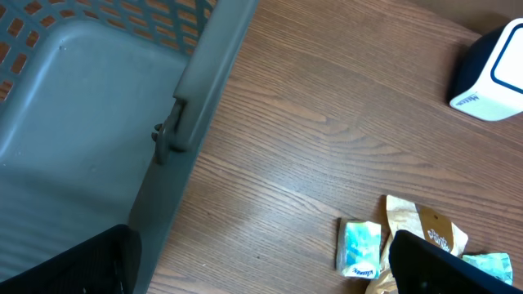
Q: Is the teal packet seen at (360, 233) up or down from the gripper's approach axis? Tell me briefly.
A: Go down.
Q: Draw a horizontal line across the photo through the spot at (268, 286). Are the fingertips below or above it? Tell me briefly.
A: In the photo, the fingertips are above the spot at (268, 286).
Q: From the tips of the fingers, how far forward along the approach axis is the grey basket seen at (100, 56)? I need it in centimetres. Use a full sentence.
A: Measured along the approach axis, the fingertips are short of the grey basket seen at (100, 56) by 29.4 centimetres.
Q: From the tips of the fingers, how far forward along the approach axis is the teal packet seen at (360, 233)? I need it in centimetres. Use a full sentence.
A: Measured along the approach axis, the fingertips are short of the teal packet seen at (360, 233) by 19.8 centimetres.
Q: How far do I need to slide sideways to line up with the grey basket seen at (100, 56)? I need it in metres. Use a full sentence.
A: Lining my fingers up with the grey basket seen at (100, 56) takes a sideways move of 0.214 metres left.
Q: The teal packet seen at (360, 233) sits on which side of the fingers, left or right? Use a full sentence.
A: To line up with the teal packet seen at (360, 233), the gripper must shift right.
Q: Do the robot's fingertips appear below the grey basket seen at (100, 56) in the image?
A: Yes.
